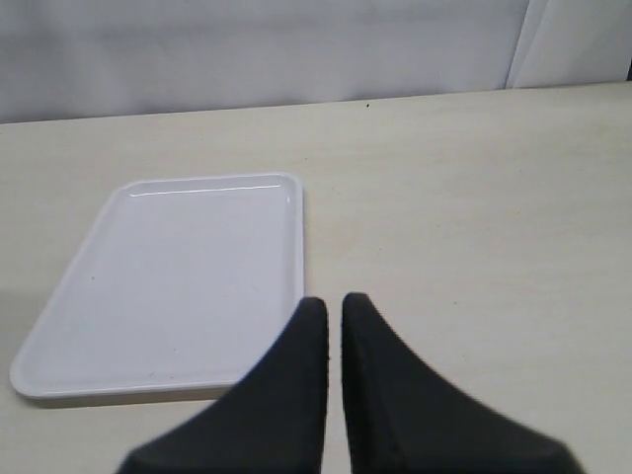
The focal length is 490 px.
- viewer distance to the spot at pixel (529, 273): 0.40 metres.
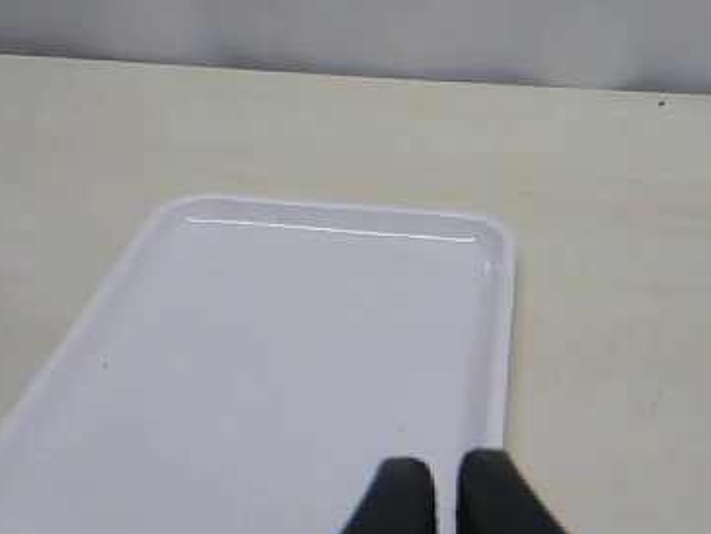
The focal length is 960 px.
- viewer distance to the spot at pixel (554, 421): 0.40 metres.
